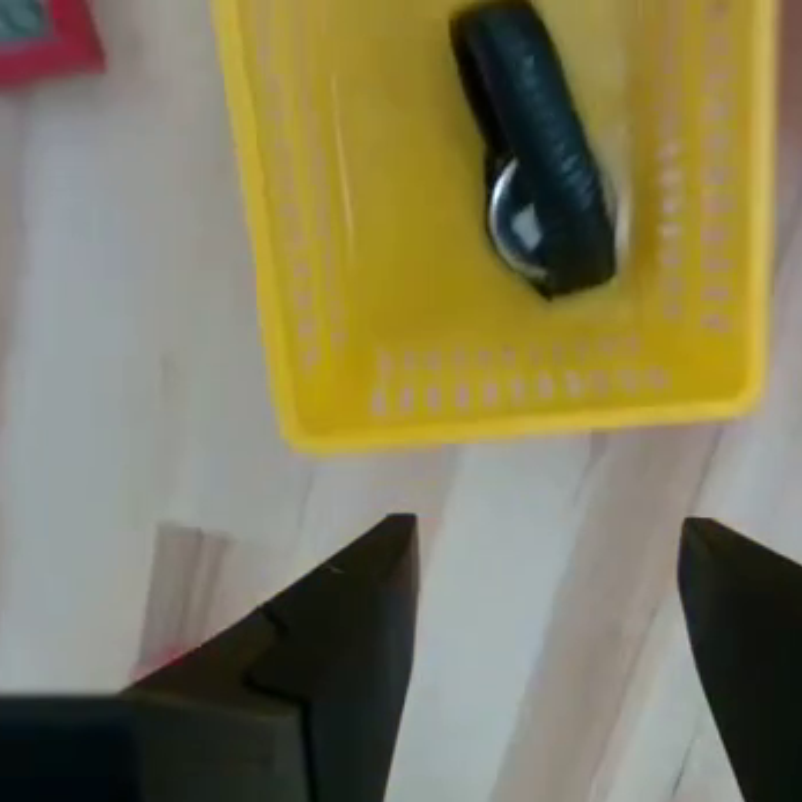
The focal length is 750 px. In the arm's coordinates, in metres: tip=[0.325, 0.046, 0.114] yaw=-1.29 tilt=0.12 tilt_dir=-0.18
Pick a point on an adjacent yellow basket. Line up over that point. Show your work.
Adjacent yellow basket: at (424, 354)
Spot straight below the gripper: (511, 433)
Error right in the image ≈ -0.021 m
Error up in the image ≈ 0.010 m
Image right, in the arm's axes = (cos(yaw), sin(yaw)) = (cos(-1.29), sin(-1.29)) = (0.277, -0.961)
Image up, in the arm's axes = (-sin(yaw), cos(yaw)) = (0.961, 0.277)
Move = error right · image right + error up · image up = -0.021 · (0.277, -0.961) + 0.010 · (0.961, 0.277) = (0.004, 0.023) m
Target = tip + move = (0.325, 0.046) + (0.004, 0.023) = (0.329, 0.069) m
Distance to move = √(0.004² + 0.023²) = 0.023 m
Already lined up (within 0.02 m)? 0.023 ≥ 0.02, so no
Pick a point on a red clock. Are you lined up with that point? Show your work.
Red clock: at (19, 42)
Spot straight below the gripper: (511, 433)
Error right in the image ≈ -0.120 m
Error up in the image ≈ 0.091 m
Image right, in the arm's axes = (cos(yaw), sin(yaw)) = (cos(-1.29), sin(-1.29)) = (0.277, -0.961)
Image up, in the arm's axes = (-sin(yaw), cos(yaw)) = (0.961, 0.277)
Move = error right · image right + error up · image up = -0.120 · (0.277, -0.961) + 0.091 · (0.961, 0.277) = (0.054, 0.141) m
Target = tip + move = (0.325, 0.046) + (0.054, 0.141) = (0.379, 0.187) m
Distance to move = √(0.054² + 0.141²) = 0.151 m
Lined up (within 0.02 m)? 0.151 ≥ 0.02, so no
